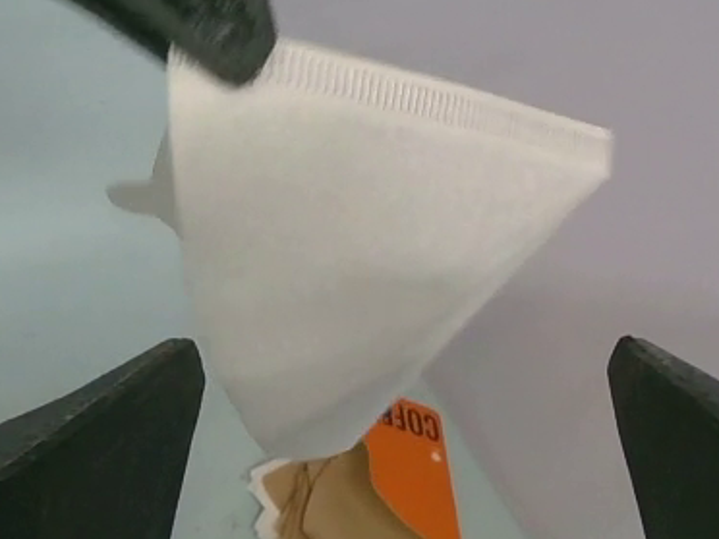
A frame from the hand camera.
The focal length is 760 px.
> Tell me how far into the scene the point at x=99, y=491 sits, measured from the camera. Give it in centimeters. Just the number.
10.5
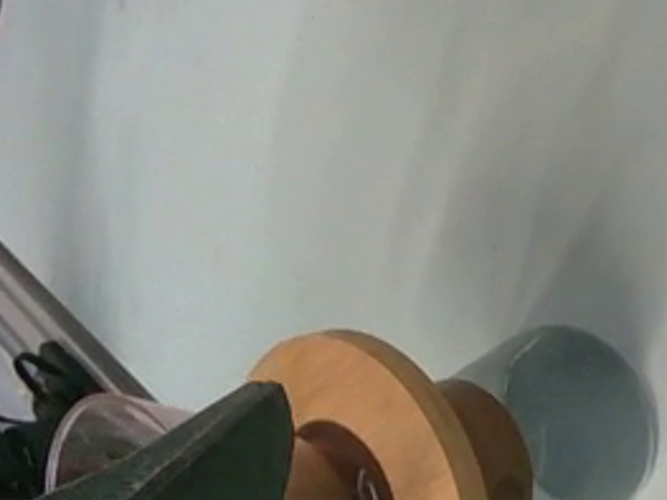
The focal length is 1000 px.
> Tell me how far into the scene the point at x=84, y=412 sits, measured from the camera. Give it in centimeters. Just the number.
31.1
